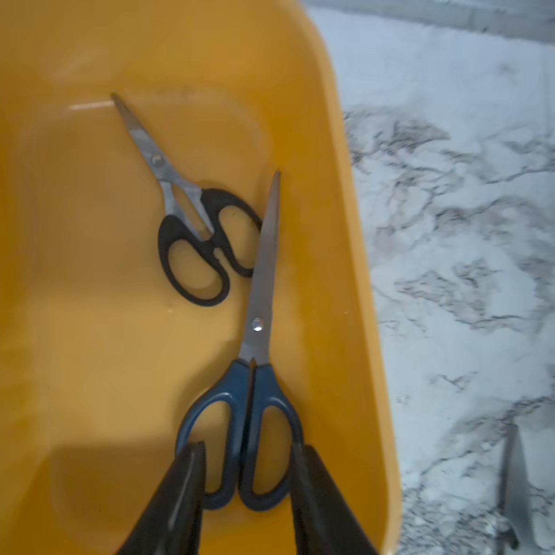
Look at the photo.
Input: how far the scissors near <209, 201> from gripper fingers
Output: approximately 125 millimeters
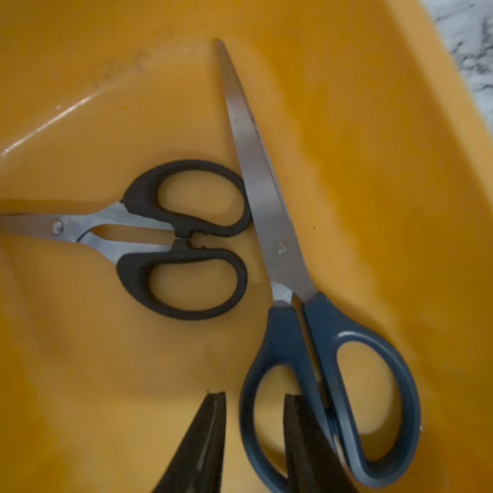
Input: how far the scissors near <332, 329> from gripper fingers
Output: approximately 40 millimeters
